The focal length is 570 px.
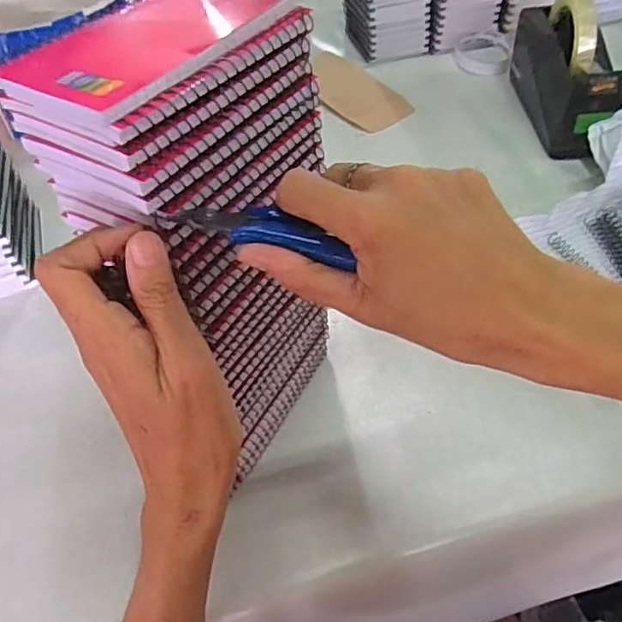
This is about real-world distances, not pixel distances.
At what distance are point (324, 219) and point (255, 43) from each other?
0.098 m

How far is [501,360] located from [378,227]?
0.076m

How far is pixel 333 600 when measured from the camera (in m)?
0.384

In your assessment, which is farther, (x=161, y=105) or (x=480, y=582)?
(x=480, y=582)

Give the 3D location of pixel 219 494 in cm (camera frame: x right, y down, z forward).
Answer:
(-4.1, 8.2, 25.5)

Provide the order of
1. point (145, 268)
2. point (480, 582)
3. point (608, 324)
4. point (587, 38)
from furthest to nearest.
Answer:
1. point (587, 38)
2. point (480, 582)
3. point (145, 268)
4. point (608, 324)

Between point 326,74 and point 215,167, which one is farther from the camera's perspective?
point 326,74

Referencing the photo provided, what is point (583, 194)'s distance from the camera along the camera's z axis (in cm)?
53.6

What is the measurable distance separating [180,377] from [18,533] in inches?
10.21

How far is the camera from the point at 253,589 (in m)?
0.369

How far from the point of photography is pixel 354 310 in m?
0.241

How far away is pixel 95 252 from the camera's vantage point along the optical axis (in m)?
0.248

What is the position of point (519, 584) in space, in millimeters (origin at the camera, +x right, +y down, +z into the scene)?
(158, 207, 431)

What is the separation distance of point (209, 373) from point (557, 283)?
0.149m

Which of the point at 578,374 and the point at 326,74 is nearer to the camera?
the point at 578,374

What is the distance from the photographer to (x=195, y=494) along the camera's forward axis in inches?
9.92

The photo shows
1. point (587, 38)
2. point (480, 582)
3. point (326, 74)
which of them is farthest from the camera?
point (326, 74)

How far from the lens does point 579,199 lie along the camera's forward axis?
1.755 feet

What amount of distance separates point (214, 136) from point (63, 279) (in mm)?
93

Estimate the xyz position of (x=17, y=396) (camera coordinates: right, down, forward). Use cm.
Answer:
(-24.6, 7.2, 47.8)

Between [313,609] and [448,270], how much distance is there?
27.3 centimetres

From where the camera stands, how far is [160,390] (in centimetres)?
24.2

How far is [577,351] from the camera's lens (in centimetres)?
22.0
